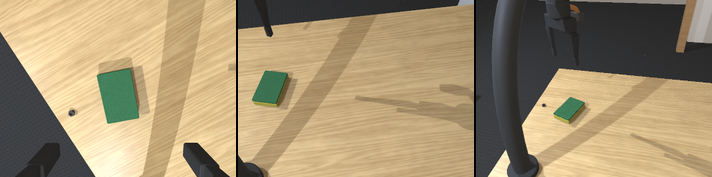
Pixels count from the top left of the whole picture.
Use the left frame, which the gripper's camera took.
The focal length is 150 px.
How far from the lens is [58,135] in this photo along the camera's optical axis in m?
1.288

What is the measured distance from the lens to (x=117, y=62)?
1.100 feet

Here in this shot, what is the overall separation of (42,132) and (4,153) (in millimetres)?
408

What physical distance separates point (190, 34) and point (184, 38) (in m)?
0.015

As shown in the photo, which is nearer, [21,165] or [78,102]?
[78,102]

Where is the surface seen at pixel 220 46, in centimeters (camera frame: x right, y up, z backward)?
(21.9, 9.1, -32.7)

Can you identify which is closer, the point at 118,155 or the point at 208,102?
the point at 208,102

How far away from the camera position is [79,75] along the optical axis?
34.1 cm

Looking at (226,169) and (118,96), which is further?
(226,169)

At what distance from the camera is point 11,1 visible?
0.316 m

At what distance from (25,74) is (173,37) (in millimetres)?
1221

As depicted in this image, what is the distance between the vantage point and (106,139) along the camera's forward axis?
368mm

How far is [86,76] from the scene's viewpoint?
0.341 m

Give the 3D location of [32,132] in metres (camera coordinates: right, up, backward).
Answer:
(-0.727, -0.377, -1.287)

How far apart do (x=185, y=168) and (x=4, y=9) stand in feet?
1.800

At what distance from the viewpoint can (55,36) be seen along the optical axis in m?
0.327

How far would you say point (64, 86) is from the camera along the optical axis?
346mm
